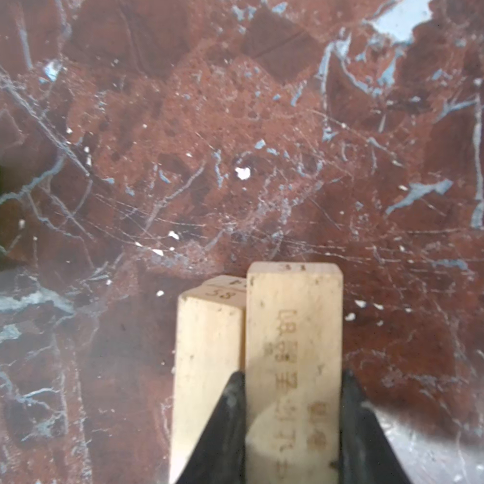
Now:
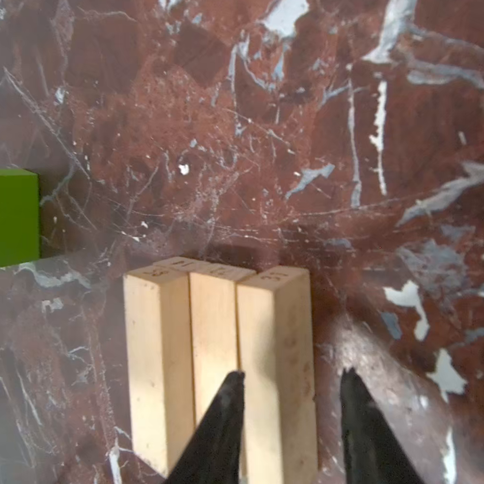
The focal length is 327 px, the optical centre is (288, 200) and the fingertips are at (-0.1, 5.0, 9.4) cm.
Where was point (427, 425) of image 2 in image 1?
out of view
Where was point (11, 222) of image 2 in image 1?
out of view
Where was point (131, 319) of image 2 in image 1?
[187, 352]
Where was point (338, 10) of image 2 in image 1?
[468, 23]
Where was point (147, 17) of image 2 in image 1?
out of view
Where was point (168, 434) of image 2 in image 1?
out of view
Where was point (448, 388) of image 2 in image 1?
out of view
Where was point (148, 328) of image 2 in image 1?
[216, 364]
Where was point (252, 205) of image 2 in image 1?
[339, 219]
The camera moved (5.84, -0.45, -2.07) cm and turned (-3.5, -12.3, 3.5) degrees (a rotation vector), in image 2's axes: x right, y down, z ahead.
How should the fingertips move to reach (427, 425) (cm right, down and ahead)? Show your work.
Same point in image 1: out of view, so can't triangulate
Depth by eye ≈ 10.2 cm
Right of the camera ≈ 4.4 cm
Down from the camera ≈ 6.6 cm
Offset = (right, down, depth) − fingertips = (4.4, 6.6, 10.2) − (-0.1, 5.0, 9.4) = (4.5, 1.6, 0.8) cm
Would closing now pinch that exact spot? maybe
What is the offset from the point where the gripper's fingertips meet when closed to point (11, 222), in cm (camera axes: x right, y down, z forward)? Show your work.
Same point in image 1: out of view, so can't triangulate
Depth by eye ≈ 22.8 cm
Right of the camera = (x − centre x) × depth ÷ focal length = (11 − 288) × 22.8 ÷ 327 = -19.3 cm
Down from the camera = (y − centre y) × depth ÷ focal length = (222 − 200) × 22.8 ÷ 327 = 1.5 cm
Offset = (right, down, depth) − fingertips = (-19.3, 1.5, 22.8) − (-0.1, 5.0, 9.4) = (-19.2, -3.5, 13.4) cm
Would closing now pinch that exact spot? no
